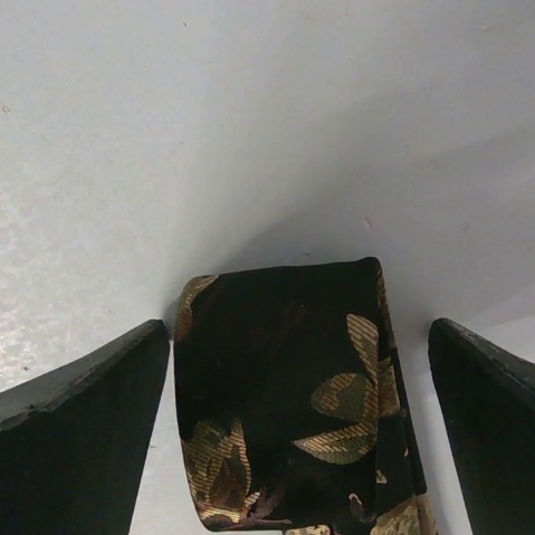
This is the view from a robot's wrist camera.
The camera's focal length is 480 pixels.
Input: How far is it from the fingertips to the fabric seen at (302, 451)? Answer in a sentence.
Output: The separation between the fingertips and the fabric seen at (302, 451) measures 51mm.
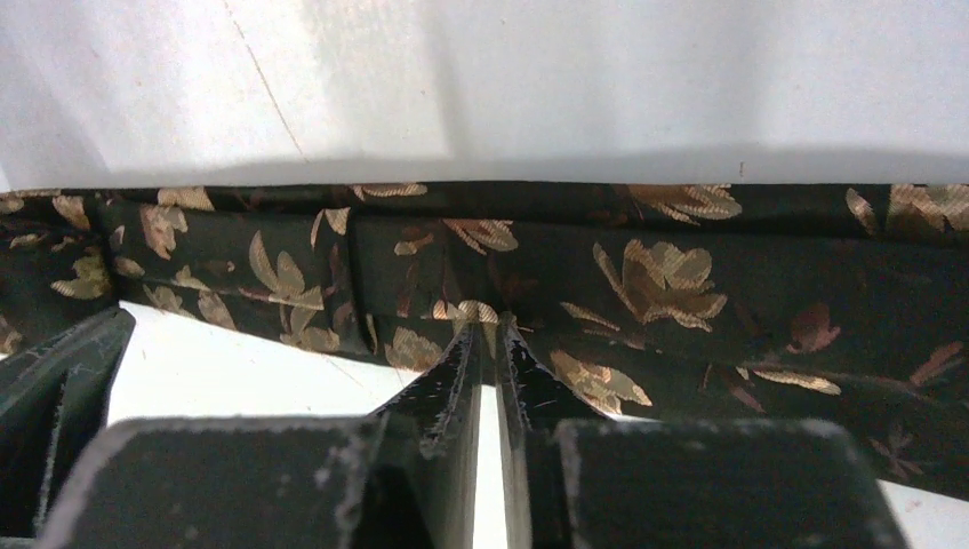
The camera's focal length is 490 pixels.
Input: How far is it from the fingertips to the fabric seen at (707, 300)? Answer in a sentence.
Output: The separation between the fingertips and the fabric seen at (707, 300) measures 63mm.
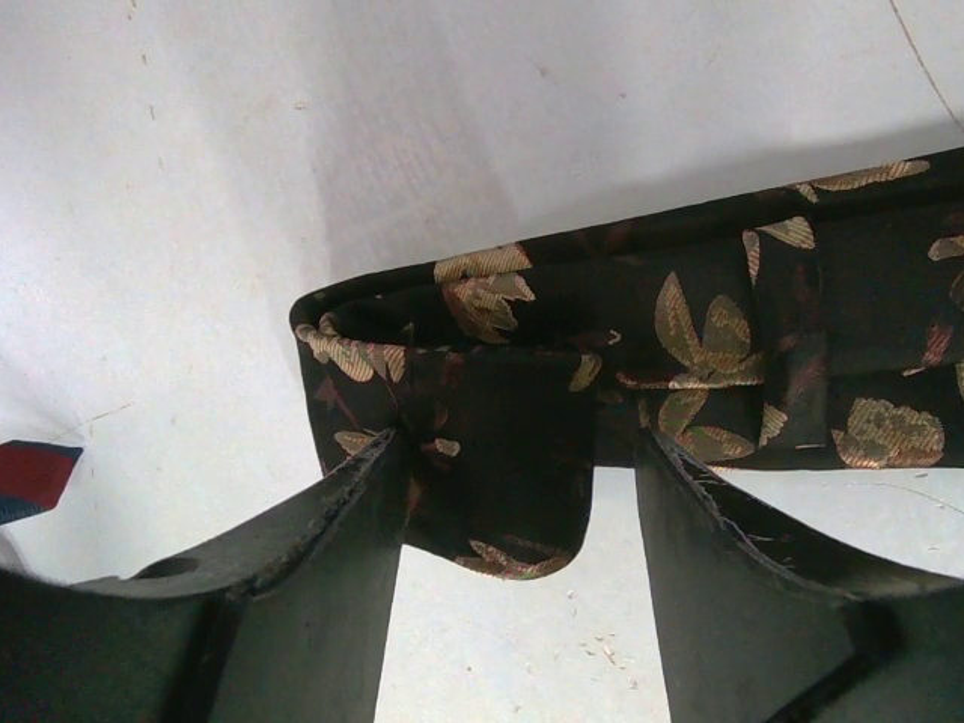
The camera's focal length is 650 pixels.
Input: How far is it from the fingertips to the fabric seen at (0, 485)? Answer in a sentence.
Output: The separation between the fingertips and the fabric seen at (0, 485) measures 204mm.
